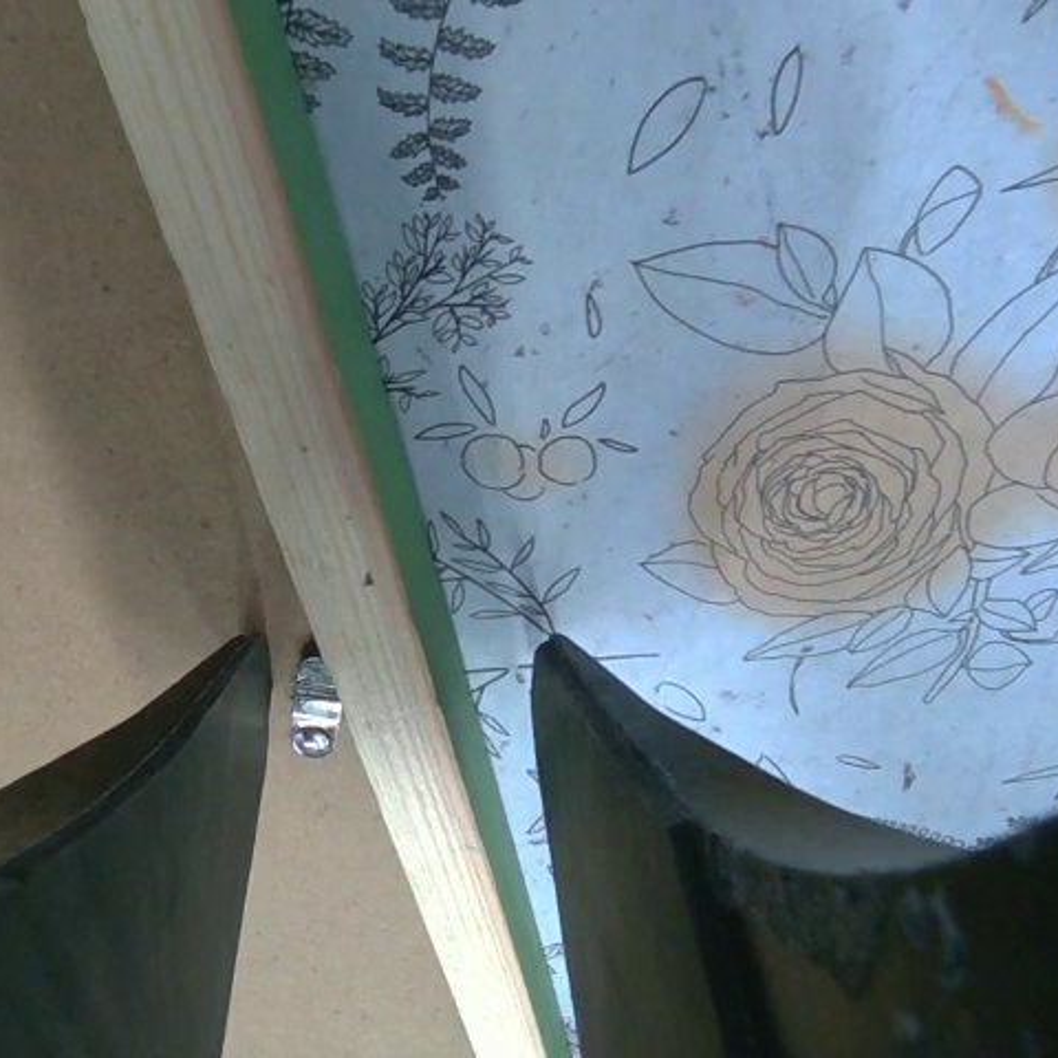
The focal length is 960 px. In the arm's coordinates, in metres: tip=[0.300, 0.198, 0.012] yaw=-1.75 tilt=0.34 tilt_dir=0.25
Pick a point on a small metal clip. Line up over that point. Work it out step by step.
Small metal clip: at (314, 688)
Spot straight below the gripper: (398, 657)
Error right in the picture ≈ -0.014 m
Error up in the picture ≈ -0.008 m
Picture right, in the arm's axes = (cos(yaw), sin(yaw)) = (cos(-1.75), sin(-1.75)) = (-0.178, -0.984)
Picture up, in the arm's axes = (-sin(yaw), cos(yaw)) = (0.984, -0.178)
Move = error right × picture right + error up × picture up = -0.014 × (-0.178, -0.984) + (-0.008) × (0.984, -0.178) = (-0.005, 0.015) m
New position = tip + move = (0.300, 0.198) + (-0.005, 0.015) = (0.295, 0.213) m
Length of the move = √((-0.005)² + 0.015²) = 0.016 m
Already lined up (within 0.02 m)? 0.016 < 0.02, so yes
